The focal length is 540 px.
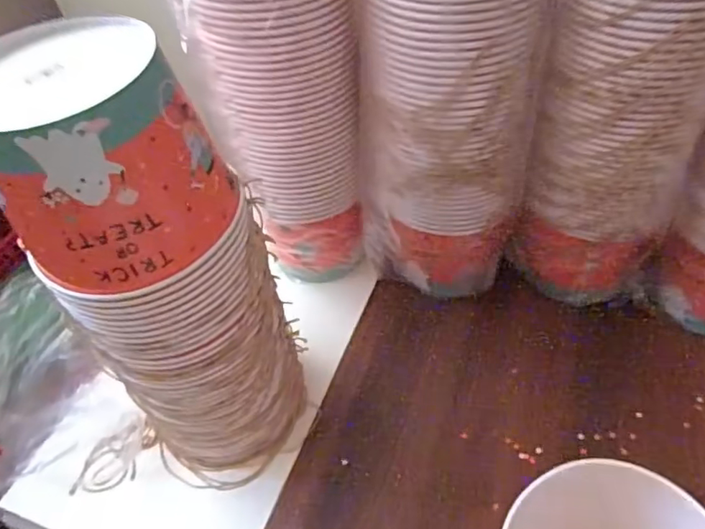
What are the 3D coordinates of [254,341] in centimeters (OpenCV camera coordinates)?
(-8.9, 6.9, 49.2)

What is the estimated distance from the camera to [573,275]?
0.66 metres

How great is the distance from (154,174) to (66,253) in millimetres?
79

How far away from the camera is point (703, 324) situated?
24.25 inches

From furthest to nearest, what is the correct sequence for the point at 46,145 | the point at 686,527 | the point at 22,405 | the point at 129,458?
the point at 22,405
the point at 129,458
the point at 686,527
the point at 46,145

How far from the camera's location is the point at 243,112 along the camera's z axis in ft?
1.79

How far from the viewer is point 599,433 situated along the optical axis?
572 mm

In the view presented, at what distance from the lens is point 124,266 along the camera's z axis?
1.202 ft

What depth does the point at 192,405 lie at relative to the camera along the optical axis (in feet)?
1.59

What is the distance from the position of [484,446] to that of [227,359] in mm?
292

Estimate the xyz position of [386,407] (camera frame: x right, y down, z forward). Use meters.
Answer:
(0.039, 0.159, 0.603)

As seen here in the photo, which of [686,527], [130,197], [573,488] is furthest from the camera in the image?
[573,488]

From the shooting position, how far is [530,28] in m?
0.44

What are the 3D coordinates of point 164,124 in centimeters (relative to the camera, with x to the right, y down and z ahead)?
(-11.8, -8.8, 33.7)

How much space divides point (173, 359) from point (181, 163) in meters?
0.17

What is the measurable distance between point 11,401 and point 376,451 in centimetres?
45.9

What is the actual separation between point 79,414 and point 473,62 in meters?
0.56

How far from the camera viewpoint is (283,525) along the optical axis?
538mm

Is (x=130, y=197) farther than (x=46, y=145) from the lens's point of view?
Yes

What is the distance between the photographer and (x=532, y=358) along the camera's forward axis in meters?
0.63

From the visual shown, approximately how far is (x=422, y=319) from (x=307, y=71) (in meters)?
0.33

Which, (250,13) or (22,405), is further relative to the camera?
(22,405)
